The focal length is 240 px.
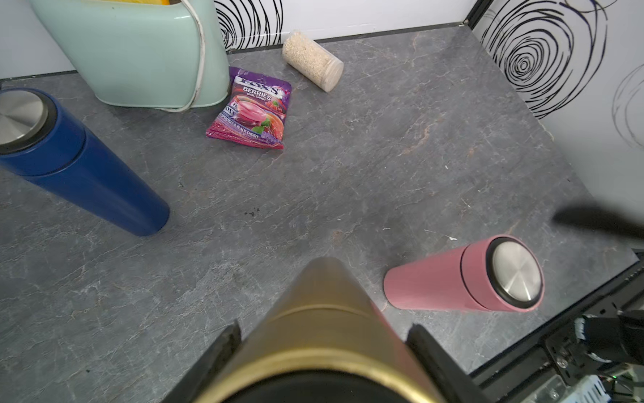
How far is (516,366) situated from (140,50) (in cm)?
75.7

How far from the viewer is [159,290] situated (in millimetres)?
358

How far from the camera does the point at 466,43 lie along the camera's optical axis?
0.705 metres

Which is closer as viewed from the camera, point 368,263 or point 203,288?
point 203,288

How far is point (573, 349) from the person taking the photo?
0.428m

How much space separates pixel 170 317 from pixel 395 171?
0.454m

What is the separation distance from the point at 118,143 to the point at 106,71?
10.7cm

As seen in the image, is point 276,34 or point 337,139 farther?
point 276,34

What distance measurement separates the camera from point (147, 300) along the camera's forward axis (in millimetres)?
351

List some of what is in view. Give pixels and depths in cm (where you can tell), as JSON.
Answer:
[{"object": "pink thermos", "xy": [461, 276], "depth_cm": 24.0}, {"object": "purple berry candy bag", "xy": [254, 111], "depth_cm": 44.4}, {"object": "bench", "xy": [390, 148], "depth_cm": 52.2}, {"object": "blue thermos", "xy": [71, 159], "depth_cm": 21.3}, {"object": "gold thermos", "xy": [323, 287]}]

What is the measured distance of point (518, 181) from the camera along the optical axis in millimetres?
555

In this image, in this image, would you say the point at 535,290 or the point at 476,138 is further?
the point at 476,138

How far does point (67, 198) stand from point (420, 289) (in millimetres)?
405

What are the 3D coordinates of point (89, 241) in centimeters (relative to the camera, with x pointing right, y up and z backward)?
(-34.8, -5.6, -36.4)

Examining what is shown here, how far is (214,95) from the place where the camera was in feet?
1.438

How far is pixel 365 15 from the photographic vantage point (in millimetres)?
620

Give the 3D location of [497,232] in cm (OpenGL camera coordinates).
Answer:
(35.9, -5.9, -49.7)

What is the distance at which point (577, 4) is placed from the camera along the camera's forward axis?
22.04 inches
